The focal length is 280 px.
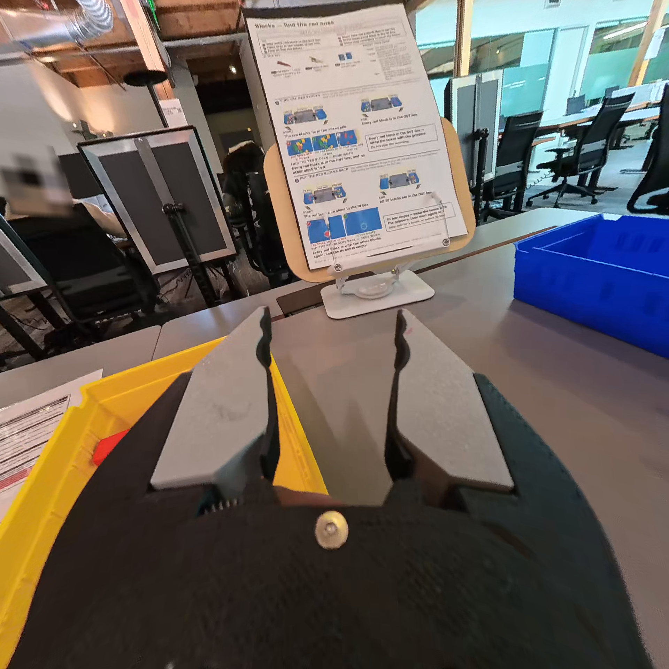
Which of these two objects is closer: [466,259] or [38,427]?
[38,427]

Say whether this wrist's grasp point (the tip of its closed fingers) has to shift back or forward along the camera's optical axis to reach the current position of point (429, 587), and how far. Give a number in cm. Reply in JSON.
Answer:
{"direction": "back", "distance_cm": 11.0}

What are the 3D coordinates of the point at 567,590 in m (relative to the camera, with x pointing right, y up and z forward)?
(0.038, -0.042, 0.046)

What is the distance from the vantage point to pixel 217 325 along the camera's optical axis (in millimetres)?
623

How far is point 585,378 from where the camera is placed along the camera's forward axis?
0.342 meters

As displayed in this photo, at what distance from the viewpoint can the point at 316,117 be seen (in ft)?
1.519

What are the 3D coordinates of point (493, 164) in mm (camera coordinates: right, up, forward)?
(574, 613, 1015)

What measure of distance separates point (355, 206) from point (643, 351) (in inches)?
17.55

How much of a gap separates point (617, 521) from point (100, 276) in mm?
2355

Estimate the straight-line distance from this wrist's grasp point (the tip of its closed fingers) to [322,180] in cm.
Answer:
39.3

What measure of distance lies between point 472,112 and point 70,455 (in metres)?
1.223

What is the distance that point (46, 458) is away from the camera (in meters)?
0.244

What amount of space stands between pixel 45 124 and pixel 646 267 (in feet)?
24.532

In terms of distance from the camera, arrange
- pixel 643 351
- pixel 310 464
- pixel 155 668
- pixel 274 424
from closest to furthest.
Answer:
pixel 155 668
pixel 274 424
pixel 310 464
pixel 643 351

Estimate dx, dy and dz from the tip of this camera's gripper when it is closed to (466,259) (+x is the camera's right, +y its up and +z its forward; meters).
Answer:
(0.329, 0.173, 0.545)

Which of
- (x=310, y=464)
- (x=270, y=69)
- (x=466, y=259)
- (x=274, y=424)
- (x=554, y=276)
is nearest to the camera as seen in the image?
(x=274, y=424)

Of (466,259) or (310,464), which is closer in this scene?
(310,464)

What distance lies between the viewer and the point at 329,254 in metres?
0.467

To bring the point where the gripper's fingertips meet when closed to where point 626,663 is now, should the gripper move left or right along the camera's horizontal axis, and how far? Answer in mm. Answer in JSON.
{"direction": "right", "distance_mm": 41}

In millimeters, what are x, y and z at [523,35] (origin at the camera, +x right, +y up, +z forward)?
(3303, 5217, 4895)

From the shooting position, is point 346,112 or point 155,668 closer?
point 155,668

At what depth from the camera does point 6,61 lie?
4.125 m

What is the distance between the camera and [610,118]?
283.7 centimetres

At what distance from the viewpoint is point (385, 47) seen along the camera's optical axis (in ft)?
1.612

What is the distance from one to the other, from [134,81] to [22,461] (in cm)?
387.6

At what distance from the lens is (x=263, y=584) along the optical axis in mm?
43

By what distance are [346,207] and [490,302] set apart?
310mm
